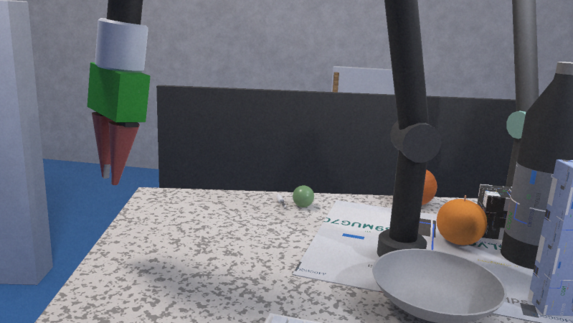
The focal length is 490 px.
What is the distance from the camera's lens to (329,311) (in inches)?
24.73

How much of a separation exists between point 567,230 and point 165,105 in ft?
3.04

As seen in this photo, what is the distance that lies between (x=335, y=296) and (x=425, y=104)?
295 mm

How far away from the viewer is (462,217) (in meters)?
0.80

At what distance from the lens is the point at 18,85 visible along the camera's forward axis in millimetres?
1759

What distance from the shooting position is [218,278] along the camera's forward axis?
2.273ft

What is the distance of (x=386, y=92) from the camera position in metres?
2.53

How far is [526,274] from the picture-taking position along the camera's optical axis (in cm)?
74.5

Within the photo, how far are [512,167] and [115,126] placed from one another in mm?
756

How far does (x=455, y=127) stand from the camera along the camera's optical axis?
1270mm

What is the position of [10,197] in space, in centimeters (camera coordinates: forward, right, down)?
(186.2, -105.1, 13.5)

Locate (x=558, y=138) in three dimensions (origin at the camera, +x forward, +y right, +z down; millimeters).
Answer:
(704, 387, -33)

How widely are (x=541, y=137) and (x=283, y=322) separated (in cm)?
45.8

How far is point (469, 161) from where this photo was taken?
1297 millimetres

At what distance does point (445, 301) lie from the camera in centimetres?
65.4

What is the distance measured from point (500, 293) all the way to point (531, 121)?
26.5cm

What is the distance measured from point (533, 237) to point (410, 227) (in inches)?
7.41

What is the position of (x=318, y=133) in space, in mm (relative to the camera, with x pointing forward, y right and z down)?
(1263, 81, -73)
